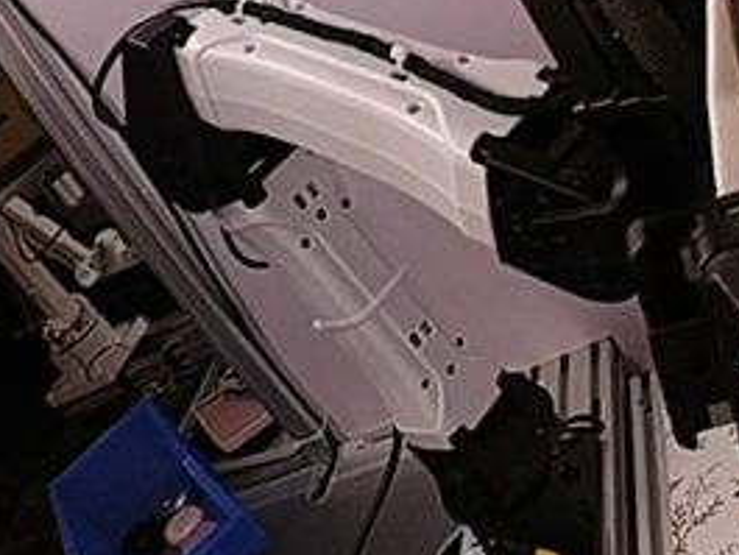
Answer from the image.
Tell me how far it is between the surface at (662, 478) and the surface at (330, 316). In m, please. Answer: About 0.275 meters
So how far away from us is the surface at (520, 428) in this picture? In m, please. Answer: About 0.593 meters
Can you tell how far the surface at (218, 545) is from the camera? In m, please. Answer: About 0.815 meters
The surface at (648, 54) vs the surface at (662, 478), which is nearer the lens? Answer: The surface at (648, 54)
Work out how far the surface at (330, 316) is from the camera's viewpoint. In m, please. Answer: About 0.545 meters
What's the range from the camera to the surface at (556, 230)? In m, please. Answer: About 0.322 meters
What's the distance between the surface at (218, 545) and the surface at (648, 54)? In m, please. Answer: About 0.667 meters
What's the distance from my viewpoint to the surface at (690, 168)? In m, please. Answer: About 0.287 meters
